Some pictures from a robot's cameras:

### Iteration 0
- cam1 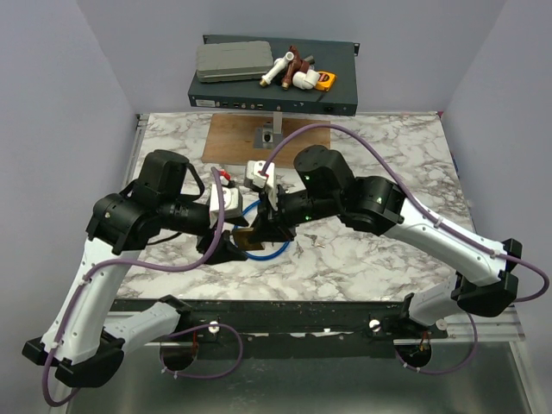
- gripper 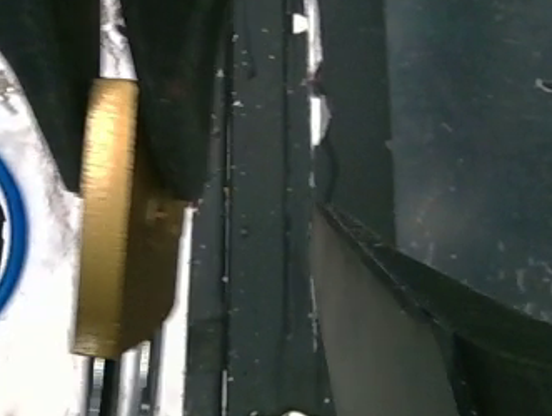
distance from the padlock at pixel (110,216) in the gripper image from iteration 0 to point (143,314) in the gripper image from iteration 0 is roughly 2.5 cm
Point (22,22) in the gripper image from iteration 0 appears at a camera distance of 9.0 cm.

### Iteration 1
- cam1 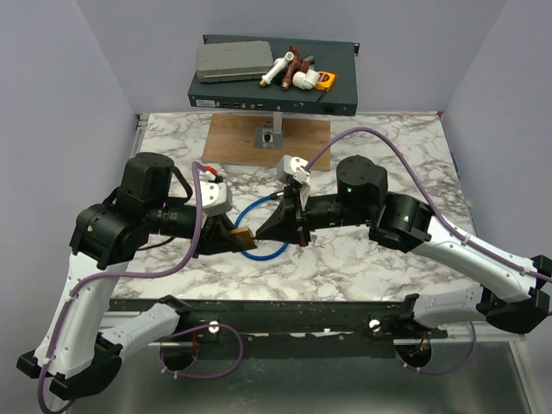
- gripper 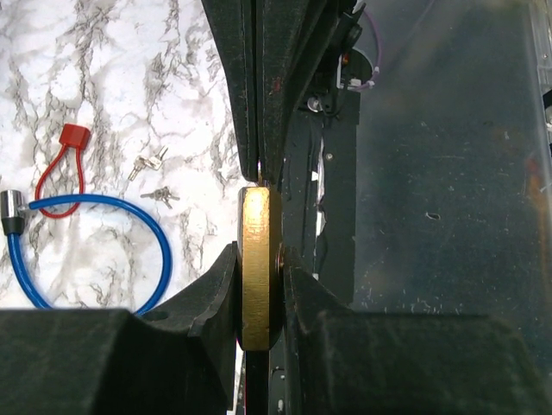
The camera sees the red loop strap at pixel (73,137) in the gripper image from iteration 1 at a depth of 49.1 cm.
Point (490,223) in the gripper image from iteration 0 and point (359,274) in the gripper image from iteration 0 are 43.8 cm apart.
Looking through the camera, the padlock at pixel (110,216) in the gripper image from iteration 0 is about 11.3 cm away.
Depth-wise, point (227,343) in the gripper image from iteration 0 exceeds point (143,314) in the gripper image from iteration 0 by 34.5 cm.
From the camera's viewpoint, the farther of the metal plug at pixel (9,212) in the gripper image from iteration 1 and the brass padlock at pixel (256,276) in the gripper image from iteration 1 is the metal plug.
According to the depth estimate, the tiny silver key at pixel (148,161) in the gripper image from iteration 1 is 51.5 cm from the camera.
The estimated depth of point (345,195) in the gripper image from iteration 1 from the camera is 54.8 cm.
